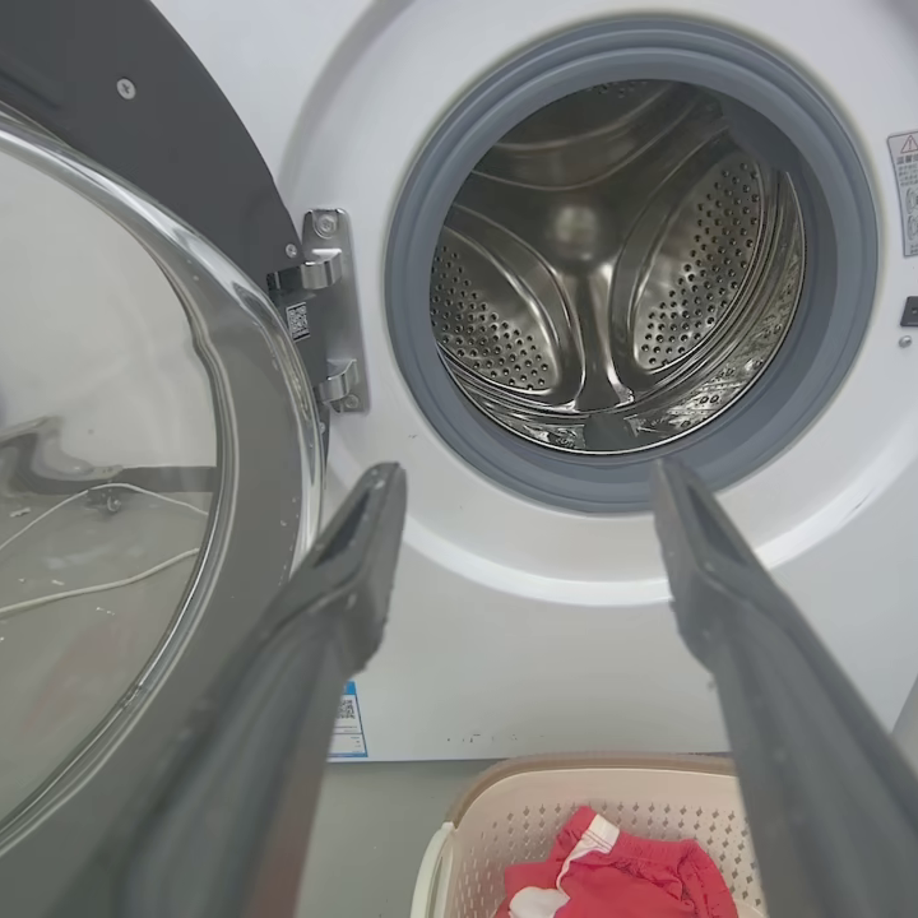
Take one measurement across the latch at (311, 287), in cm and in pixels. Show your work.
Physical size: about 12.1 cm
Edges: (304, 219), (324, 402)
Size in pixels = sqrt((324 - 304)^2 + (402 - 219)^2) = 184 px
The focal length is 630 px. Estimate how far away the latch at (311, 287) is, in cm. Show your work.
Distance = focal length * physical size / size in pixels = 630 * 12.1 / 184 = 41.4 cm
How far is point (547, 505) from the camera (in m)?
0.508
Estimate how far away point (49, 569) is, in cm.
26.5
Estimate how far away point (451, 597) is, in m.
0.522
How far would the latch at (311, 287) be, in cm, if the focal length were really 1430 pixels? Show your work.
Distance = focal length * physical size / size in pixels = 1430 * 12.1 / 184 = 94.0 cm
